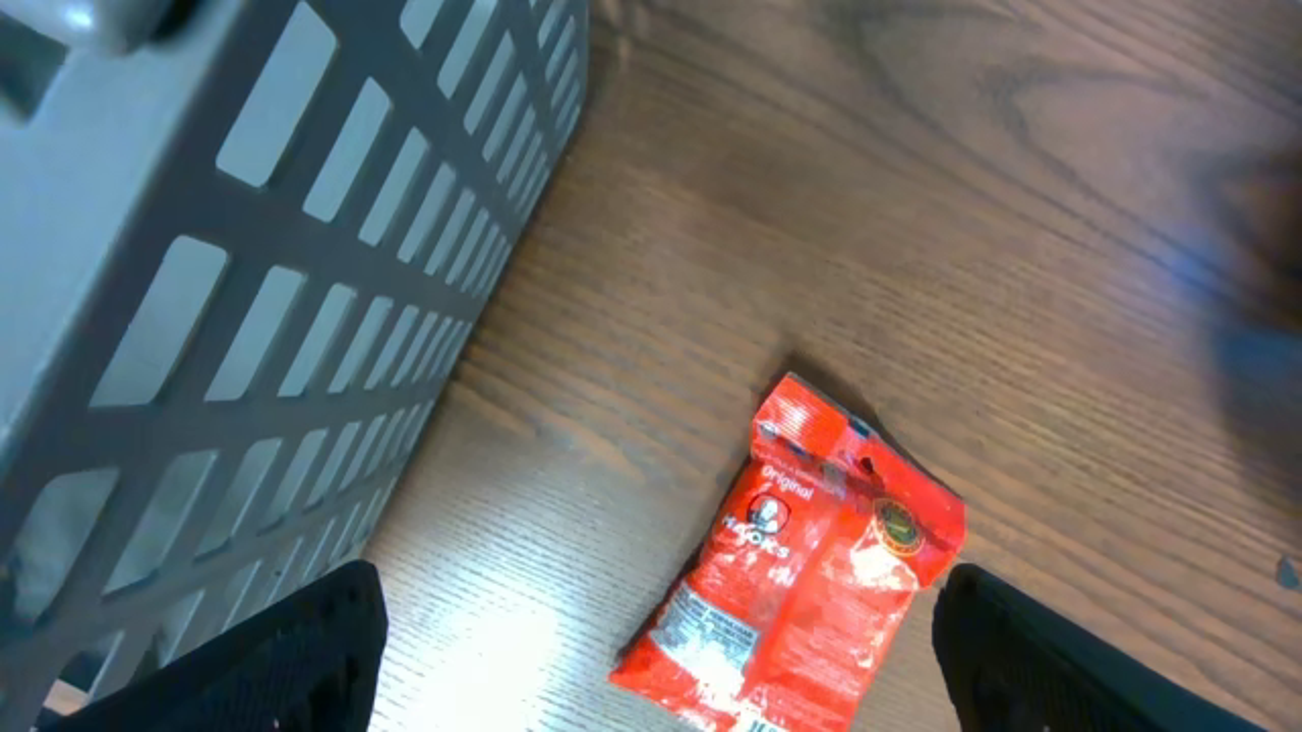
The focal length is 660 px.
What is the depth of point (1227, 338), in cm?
32.6
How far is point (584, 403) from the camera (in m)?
0.33
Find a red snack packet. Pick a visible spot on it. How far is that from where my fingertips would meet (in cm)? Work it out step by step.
Where the fingertips would meet: pixel (648, 601), depth ≈ 9.5 cm
Red snack packet: pixel (835, 537), depth ≈ 28.9 cm
Forward = object depth − fingertip depth = 28.9 − 9.5 = 19.4 cm
Right of the fingertips ≈ 7.9 cm
Down from the fingertips ≈ 4.1 cm
Total distance = √(forward² + right² + down²) = √(19.4² + 7.9² + 4.1²) = 21.3 cm
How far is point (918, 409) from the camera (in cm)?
32.5
